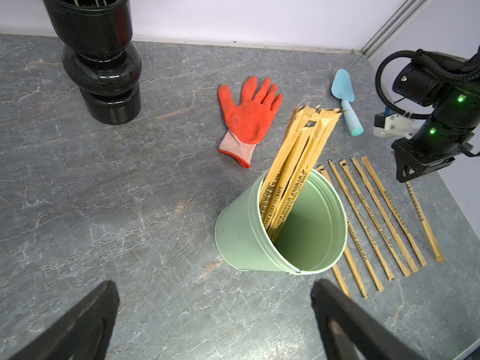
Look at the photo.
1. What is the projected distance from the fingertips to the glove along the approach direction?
approx. 14.5 in
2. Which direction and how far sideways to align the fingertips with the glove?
right 3.2 in
